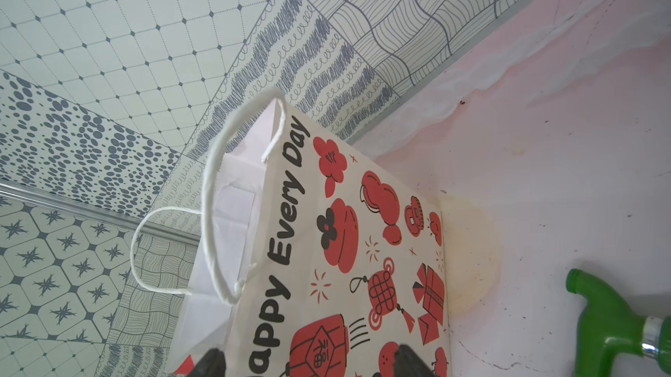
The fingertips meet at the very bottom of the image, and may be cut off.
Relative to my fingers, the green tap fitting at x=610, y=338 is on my right.
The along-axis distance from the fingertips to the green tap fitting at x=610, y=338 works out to 7 centimetres.
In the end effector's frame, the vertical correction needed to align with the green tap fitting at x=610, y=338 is 8 centimetres down.
